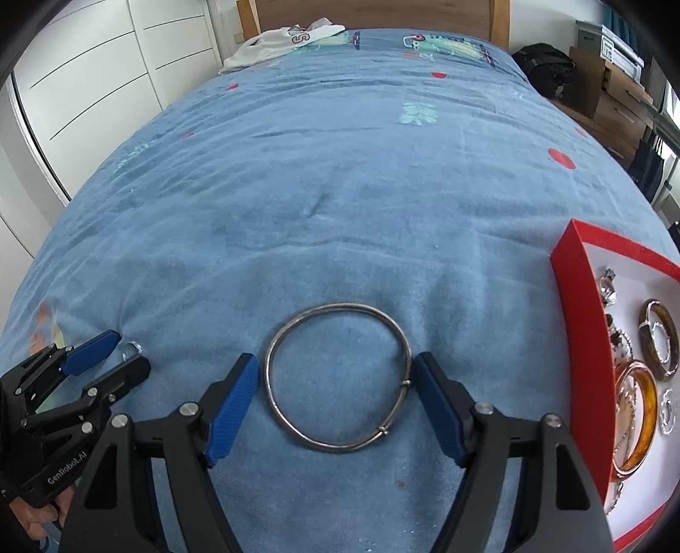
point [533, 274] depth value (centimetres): 12.7
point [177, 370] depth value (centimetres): 12.2
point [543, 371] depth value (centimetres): 9.5
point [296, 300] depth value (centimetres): 13.3
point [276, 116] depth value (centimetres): 28.6
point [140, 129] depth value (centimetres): 52.6
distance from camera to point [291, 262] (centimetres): 14.7
